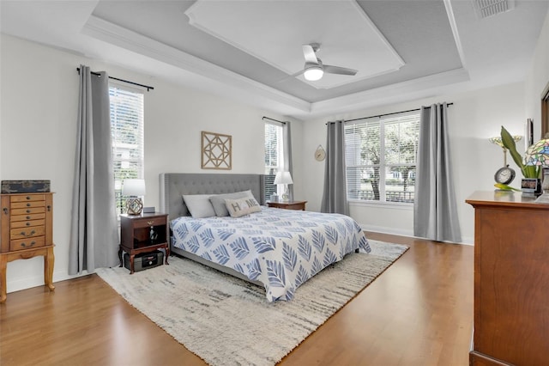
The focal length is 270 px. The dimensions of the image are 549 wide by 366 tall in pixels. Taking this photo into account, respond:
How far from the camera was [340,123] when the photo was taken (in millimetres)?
6059

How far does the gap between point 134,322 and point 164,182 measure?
217 cm

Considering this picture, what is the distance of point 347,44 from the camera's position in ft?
10.8

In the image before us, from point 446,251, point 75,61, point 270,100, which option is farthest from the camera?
point 270,100

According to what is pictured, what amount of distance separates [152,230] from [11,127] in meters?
1.85

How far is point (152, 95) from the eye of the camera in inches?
155

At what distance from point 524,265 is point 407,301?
1324 mm

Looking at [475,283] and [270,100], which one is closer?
[475,283]

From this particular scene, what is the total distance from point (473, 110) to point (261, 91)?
144 inches

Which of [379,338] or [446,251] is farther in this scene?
[446,251]

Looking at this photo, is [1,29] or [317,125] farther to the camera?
[317,125]

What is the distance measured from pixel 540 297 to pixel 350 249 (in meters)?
2.37

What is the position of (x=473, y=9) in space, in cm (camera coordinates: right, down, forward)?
(175, -151, 236)

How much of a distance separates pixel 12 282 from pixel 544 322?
4343mm

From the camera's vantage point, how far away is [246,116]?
212 inches

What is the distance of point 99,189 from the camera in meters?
3.32

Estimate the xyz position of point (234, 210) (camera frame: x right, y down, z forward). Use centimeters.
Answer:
(-59, 41, 399)

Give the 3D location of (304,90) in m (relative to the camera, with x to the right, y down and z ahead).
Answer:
(0.57, -1.78, 5.18)

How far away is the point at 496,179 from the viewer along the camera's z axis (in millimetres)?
2508

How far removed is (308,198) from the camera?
22.3ft

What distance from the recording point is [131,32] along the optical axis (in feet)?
9.97

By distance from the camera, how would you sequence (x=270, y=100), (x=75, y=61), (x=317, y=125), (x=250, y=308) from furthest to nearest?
(x=317, y=125) > (x=270, y=100) > (x=75, y=61) > (x=250, y=308)

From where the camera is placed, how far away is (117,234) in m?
3.47
